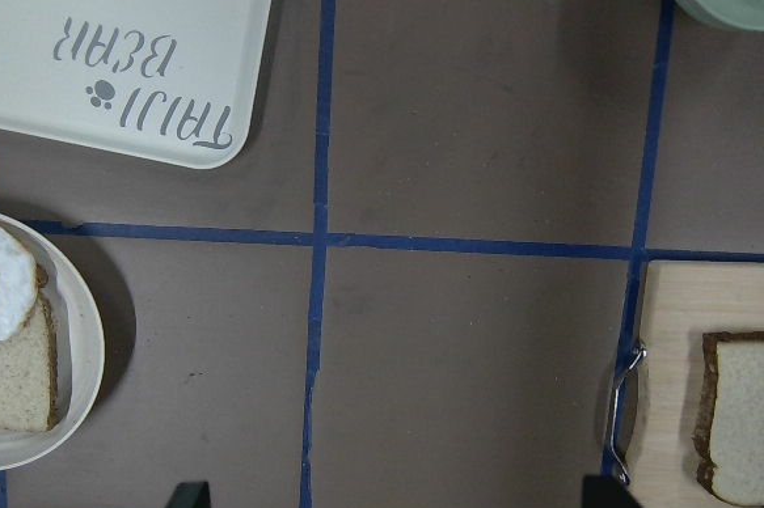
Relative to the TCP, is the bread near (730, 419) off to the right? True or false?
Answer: True
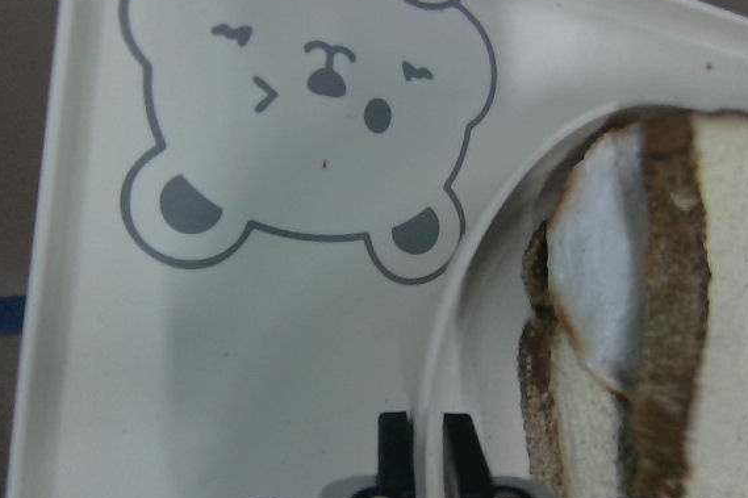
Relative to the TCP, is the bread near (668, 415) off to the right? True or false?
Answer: True
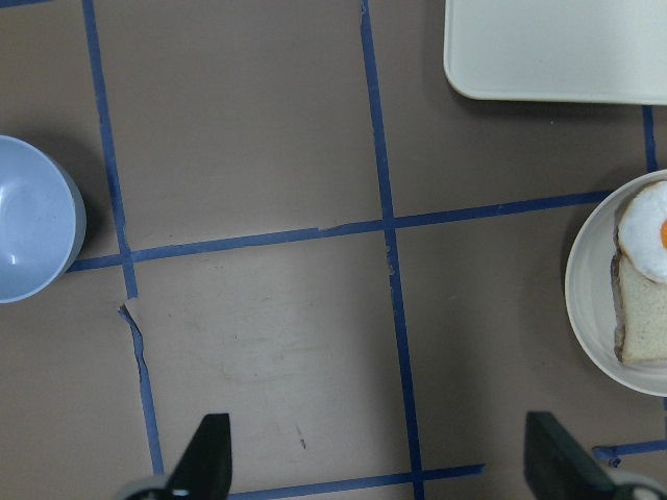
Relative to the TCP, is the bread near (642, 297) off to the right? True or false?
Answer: True
